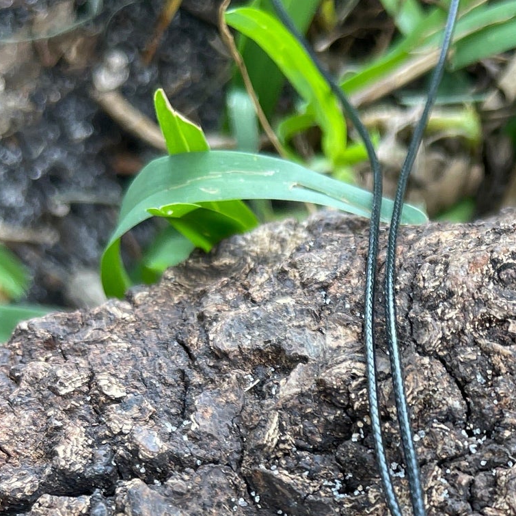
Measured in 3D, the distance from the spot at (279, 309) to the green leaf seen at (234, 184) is 1.4 inches.
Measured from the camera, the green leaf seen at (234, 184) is 9.2 inches away.
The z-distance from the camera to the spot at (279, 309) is 8.2 inches.
